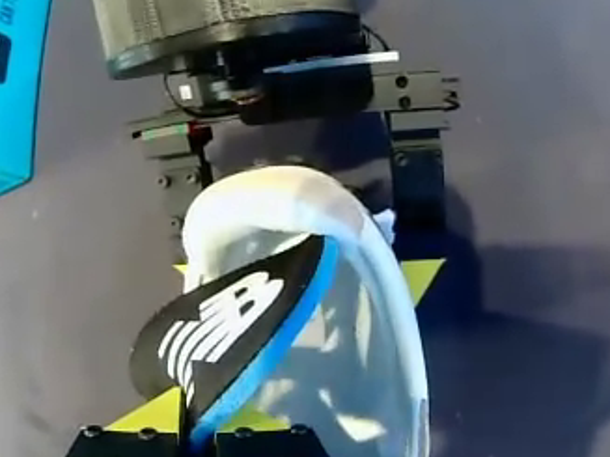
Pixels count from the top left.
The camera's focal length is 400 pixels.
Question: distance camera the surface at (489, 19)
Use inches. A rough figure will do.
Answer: Roughly 8 in.

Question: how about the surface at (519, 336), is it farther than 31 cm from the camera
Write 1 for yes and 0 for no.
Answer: 0

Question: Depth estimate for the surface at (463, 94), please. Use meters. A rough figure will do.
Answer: Roughly 0.21 m.

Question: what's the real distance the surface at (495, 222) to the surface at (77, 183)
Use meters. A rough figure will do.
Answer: Roughly 0.28 m.

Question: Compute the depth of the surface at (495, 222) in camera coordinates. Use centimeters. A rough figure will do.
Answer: Roughly 20 cm.

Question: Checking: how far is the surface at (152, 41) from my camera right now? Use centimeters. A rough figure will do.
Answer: Roughly 7 cm.

